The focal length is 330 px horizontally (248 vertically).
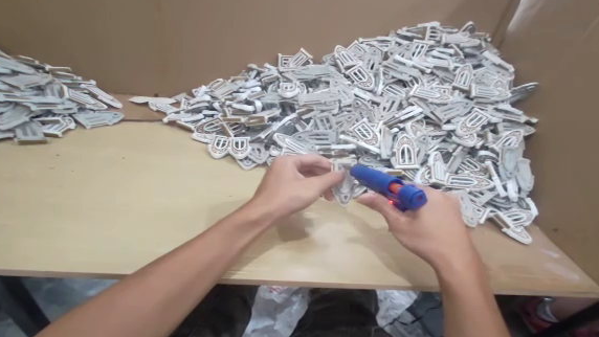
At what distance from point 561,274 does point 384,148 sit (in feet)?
1.119

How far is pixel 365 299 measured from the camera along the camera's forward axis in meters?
0.605

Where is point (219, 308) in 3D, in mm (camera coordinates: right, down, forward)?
(-109, 251, 429)

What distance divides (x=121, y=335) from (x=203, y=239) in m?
0.111

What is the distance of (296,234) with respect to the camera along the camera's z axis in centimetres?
41.3

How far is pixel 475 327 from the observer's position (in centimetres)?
26.7

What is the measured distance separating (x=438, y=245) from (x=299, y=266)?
0.504 ft

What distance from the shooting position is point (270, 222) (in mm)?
335

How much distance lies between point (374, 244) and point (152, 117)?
1.738ft

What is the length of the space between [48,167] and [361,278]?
454 mm

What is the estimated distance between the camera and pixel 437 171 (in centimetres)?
54.1

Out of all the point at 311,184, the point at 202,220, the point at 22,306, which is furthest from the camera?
the point at 22,306

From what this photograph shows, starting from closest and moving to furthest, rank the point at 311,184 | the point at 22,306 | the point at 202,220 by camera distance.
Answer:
the point at 311,184 → the point at 202,220 → the point at 22,306

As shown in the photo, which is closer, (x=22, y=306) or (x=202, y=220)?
(x=202, y=220)

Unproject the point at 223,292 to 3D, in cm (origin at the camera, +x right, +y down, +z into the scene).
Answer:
(-10.9, 23.4, 45.4)

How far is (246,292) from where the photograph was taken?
0.489m

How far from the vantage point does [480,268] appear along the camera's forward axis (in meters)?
0.291

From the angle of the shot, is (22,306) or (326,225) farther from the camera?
(22,306)

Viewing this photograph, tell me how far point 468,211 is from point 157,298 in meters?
0.449

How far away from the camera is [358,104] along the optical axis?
0.616 m

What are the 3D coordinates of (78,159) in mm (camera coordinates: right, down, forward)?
(-313, -15, 491)

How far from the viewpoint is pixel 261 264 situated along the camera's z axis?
0.354m
